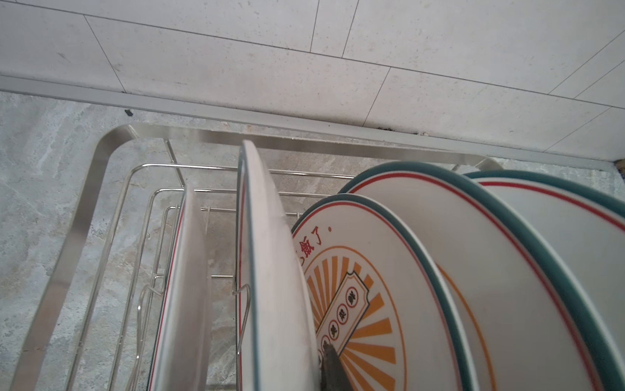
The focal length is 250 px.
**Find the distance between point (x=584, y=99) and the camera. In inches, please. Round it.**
~14 inches

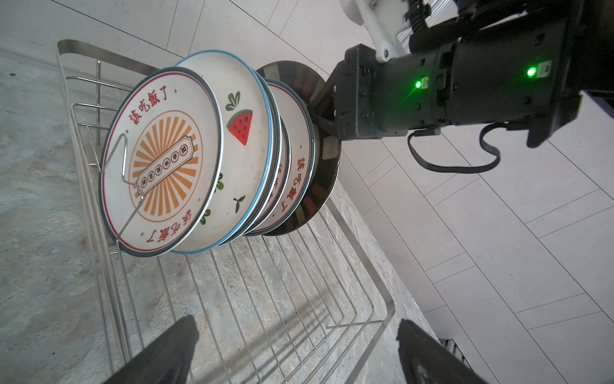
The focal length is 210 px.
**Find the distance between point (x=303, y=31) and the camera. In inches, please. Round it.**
~19 inches

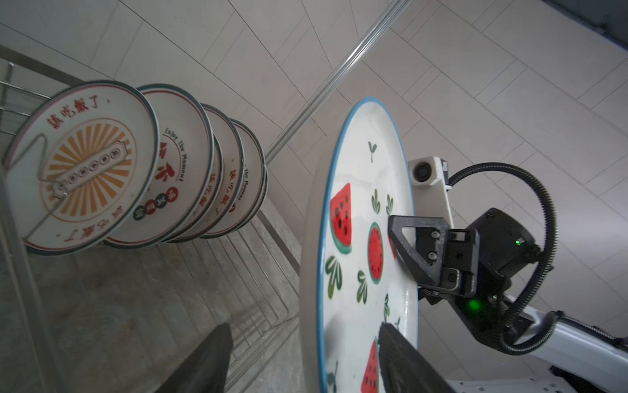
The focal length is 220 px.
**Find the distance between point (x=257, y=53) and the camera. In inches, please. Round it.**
~23 inches

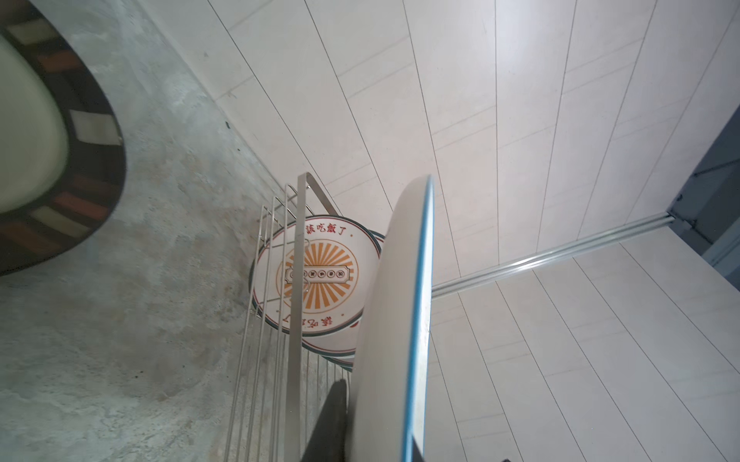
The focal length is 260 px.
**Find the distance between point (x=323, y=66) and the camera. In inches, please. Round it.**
~17 inches

